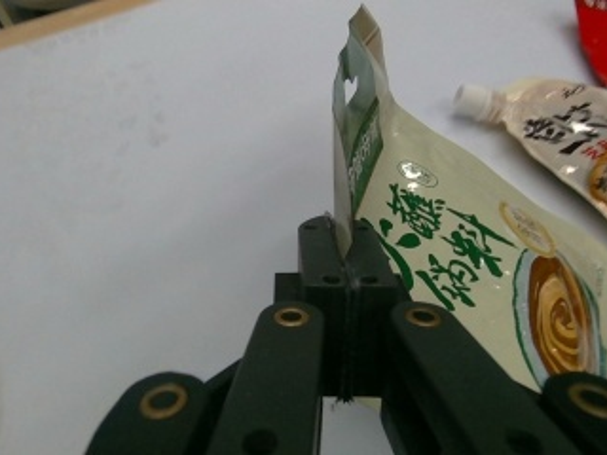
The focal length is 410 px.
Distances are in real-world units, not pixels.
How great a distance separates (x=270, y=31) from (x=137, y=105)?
12.7 cm

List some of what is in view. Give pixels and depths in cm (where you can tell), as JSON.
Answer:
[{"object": "cream-and-green sauce pouch", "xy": [467, 264]}, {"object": "small spouted pouch", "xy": [571, 133], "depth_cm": 23.5}]

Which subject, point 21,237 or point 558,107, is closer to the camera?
point 21,237

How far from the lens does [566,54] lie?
30.2 centimetres

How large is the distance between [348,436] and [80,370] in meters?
0.113

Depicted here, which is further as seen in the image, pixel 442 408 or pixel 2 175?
pixel 2 175

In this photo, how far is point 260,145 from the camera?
0.252m

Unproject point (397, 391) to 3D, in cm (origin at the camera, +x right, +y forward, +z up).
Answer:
(1.7, 7.4, -2.9)

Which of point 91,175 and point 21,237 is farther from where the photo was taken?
point 91,175

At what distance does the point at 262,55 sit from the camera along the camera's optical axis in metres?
0.312

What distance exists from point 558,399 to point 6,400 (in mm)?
194

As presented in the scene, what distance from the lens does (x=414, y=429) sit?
0.067 metres

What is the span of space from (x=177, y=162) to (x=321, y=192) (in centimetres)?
8.9

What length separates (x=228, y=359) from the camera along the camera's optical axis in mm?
172

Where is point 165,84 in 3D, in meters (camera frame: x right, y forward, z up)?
(-0.099, 0.293, 0.103)

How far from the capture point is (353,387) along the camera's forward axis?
3.29 inches

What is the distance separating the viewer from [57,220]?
0.718 ft

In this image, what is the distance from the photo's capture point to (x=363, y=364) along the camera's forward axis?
8.3 centimetres
